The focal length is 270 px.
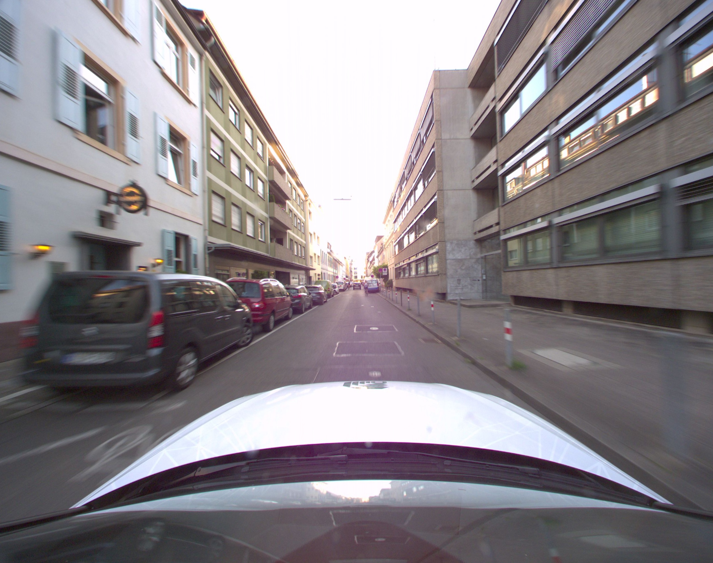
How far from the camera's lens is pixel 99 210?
690 centimetres

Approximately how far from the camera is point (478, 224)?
1522 cm

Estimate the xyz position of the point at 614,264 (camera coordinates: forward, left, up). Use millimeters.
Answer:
(7109, -6735, 404)

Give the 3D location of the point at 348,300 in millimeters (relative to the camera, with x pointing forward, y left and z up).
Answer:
(23421, 1132, -1743)

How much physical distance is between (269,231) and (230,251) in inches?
305

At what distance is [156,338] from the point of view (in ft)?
12.0

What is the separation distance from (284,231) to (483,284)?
1727 centimetres

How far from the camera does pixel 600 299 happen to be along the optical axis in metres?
7.60

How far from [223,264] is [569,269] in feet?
46.8

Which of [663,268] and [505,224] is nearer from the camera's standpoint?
[663,268]

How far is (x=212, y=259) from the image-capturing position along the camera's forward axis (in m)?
12.2

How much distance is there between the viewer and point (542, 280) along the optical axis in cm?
998

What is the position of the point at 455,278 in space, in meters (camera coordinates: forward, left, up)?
(15.80, -5.59, 0.11)

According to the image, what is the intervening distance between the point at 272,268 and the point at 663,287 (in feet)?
64.6

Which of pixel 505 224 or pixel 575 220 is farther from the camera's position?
pixel 505 224

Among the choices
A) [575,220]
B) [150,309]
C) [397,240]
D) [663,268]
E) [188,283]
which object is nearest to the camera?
[150,309]

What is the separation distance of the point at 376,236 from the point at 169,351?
71730mm

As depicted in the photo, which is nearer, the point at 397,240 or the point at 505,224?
the point at 505,224

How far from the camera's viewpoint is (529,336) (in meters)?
6.46

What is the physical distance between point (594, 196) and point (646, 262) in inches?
93.4

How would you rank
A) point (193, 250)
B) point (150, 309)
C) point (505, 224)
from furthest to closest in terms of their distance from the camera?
point (505, 224), point (193, 250), point (150, 309)

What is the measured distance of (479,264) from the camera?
15.8 metres

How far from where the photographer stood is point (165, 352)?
3689 mm
